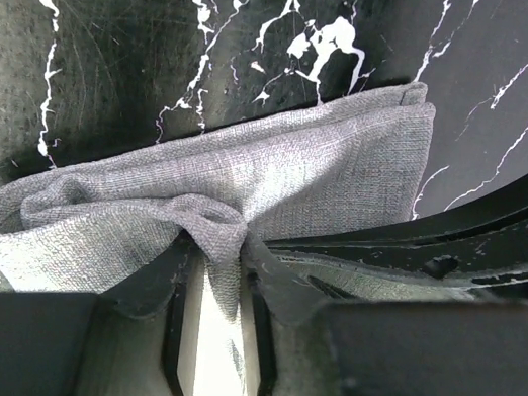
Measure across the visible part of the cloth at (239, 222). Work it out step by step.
Physical span ~ 15.1 cm
Opposite edges: (8, 280), (420, 177)
Span in the image = sqrt((420 - 8)**2 + (280 - 177)**2) = 425 px
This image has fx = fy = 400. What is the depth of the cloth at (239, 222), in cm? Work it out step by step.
Depth = focal length * physical span / span in the image = 400 * 15.1 / 425 = 14.2 cm
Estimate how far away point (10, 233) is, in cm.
11.6
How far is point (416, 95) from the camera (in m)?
0.15
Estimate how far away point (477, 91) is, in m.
0.17
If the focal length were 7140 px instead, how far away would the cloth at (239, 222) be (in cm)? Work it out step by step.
Depth = focal length * physical span / span in the image = 7140 * 15.1 / 425 = 253.7 cm
